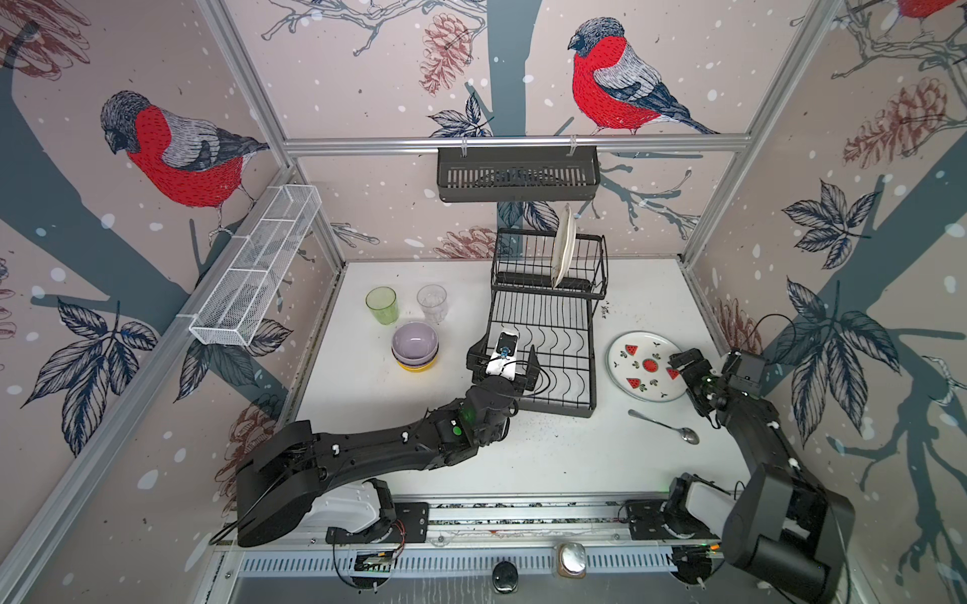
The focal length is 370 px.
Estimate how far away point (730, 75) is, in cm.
85.5
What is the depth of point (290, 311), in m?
1.017
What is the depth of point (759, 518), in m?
0.418
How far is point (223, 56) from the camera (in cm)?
77.0
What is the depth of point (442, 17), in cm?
77.2
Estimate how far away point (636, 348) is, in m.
0.992
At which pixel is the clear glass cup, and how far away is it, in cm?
(432, 298), 108.5 cm
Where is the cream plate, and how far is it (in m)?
(564, 251), 0.766 m
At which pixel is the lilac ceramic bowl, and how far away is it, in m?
(416, 344), 0.952 m
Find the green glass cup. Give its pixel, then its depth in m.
(382, 301), 1.027 m
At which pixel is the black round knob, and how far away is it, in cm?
(504, 577), 60.7 cm
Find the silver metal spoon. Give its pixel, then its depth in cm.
(690, 435), 86.7 cm
